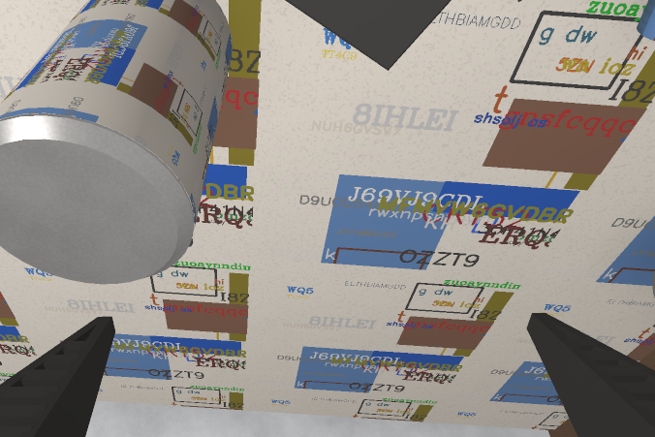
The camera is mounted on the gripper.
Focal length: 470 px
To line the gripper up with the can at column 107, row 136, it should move two inches to the left and one inch up.
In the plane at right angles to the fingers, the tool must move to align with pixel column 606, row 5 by five inches to the right and two inches up.
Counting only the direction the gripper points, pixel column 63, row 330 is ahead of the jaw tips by nine inches.
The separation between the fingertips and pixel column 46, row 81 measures four inches.
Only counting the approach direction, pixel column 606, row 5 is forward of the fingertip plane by six inches.
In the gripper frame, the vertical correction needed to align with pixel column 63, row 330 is nine inches down.
